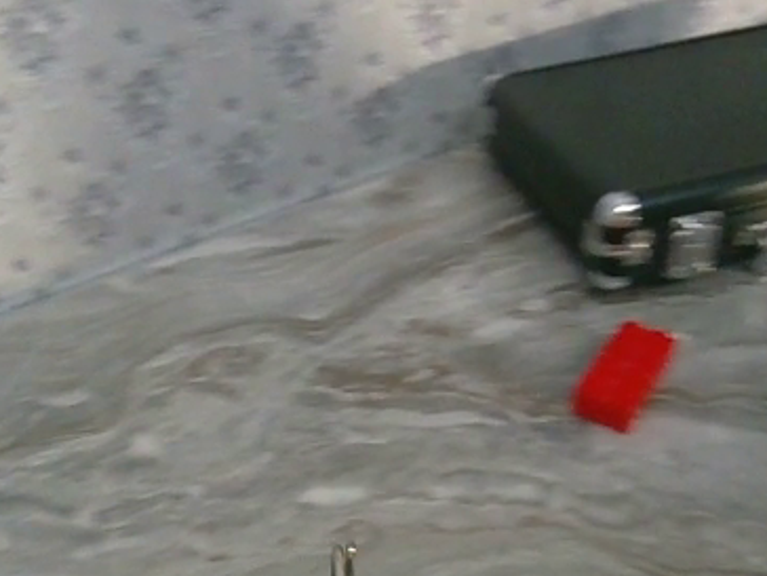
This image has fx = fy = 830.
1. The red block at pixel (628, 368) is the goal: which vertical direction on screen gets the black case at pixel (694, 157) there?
down
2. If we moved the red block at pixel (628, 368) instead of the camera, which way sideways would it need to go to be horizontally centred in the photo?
left
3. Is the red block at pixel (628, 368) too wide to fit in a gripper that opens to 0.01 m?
yes
